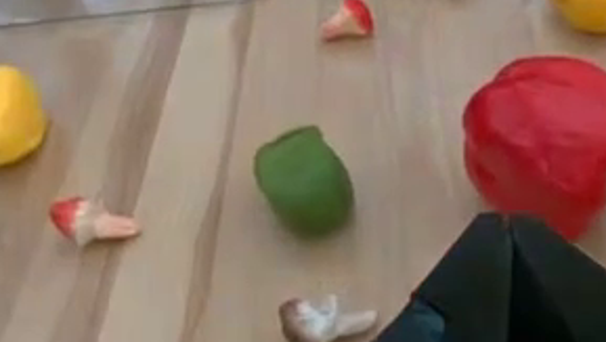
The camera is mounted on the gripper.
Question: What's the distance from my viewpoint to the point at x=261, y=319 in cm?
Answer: roughly 32.1 cm

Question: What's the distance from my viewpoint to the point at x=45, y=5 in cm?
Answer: roughly 53.2 cm

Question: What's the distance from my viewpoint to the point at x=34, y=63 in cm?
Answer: roughly 50.5 cm

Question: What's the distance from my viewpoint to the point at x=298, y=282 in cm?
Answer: roughly 33.0 cm

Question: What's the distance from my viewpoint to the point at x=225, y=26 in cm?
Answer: roughly 49.1 cm

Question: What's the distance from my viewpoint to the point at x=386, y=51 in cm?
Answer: roughly 43.4 cm

